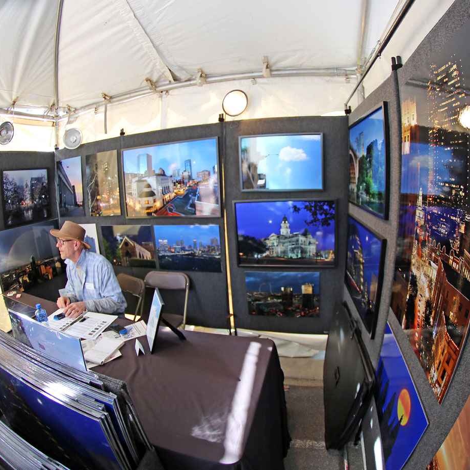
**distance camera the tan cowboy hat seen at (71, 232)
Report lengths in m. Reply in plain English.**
Along the camera's viewing axis, the tan cowboy hat seen at (71, 232) is 2.38 metres out.

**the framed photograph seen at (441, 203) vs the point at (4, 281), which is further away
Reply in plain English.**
Comparing the point at (4, 281) and the framed photograph seen at (441, 203), the more distant object is the point at (4, 281).

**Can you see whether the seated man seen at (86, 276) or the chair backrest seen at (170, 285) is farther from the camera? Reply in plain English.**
Given the seated man seen at (86, 276) and the chair backrest seen at (170, 285), the farther one from the lens is the chair backrest.

